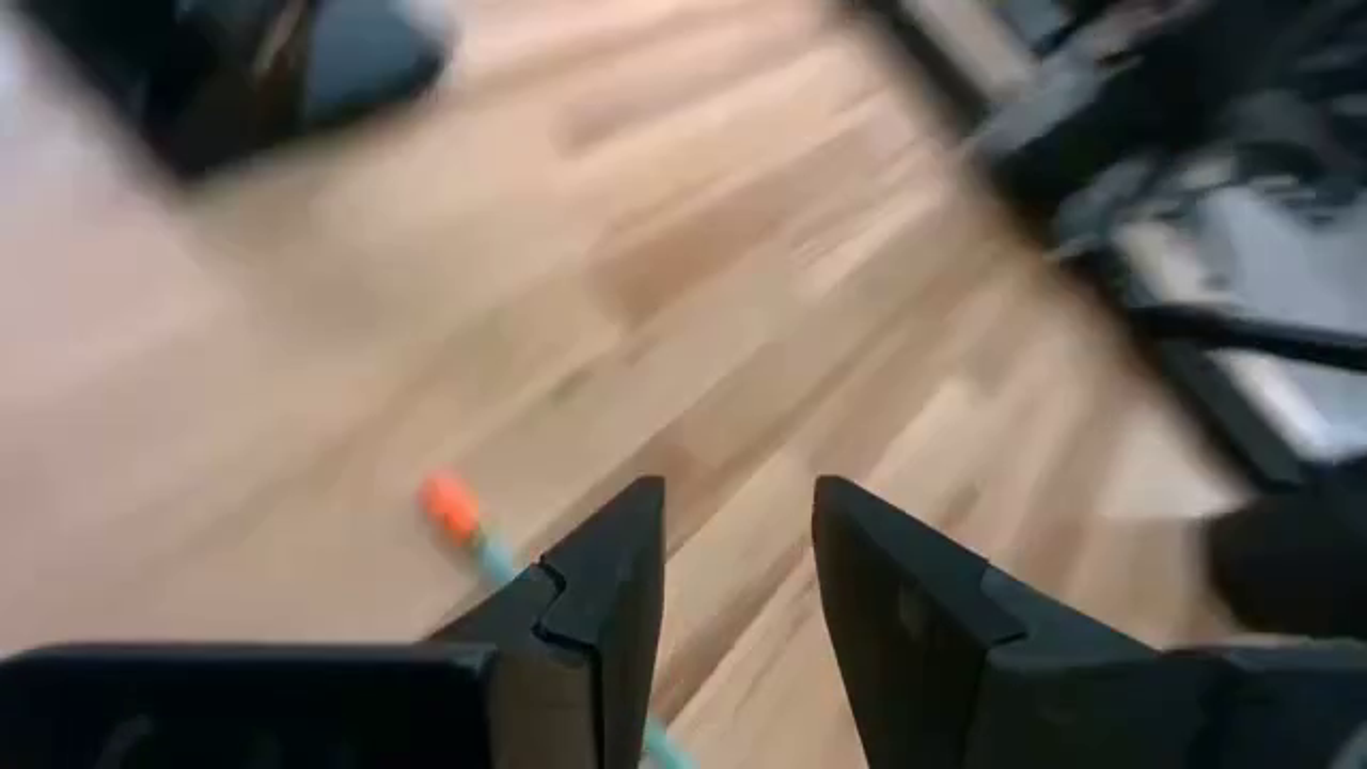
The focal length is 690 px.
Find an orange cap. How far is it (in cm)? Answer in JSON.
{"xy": [449, 498], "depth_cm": 26.2}
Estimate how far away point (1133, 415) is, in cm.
52.3
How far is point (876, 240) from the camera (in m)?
0.46
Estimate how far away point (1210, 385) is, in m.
0.56
